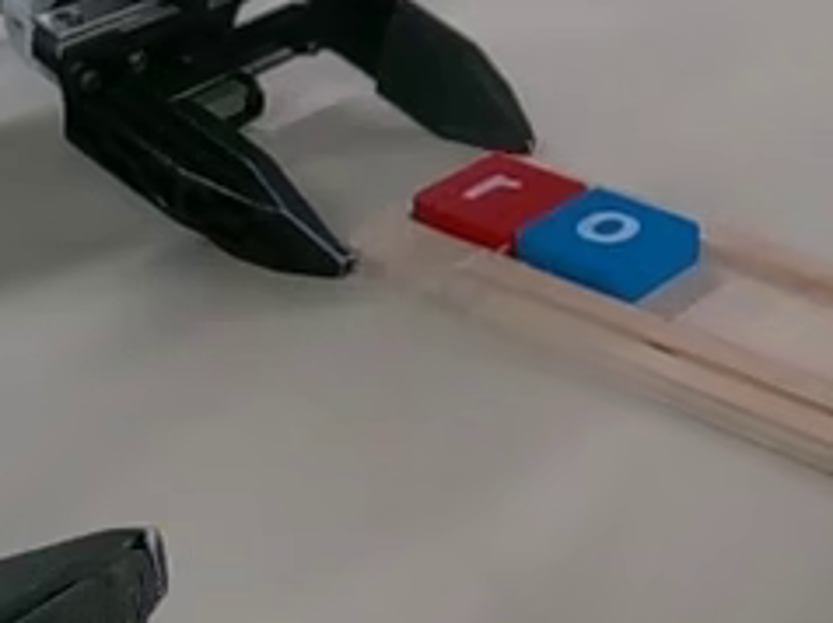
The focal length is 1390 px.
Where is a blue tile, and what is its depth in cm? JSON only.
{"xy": [607, 239], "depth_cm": 32.3}
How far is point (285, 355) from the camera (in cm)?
30.7
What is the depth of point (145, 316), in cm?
32.4
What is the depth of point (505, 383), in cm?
29.5
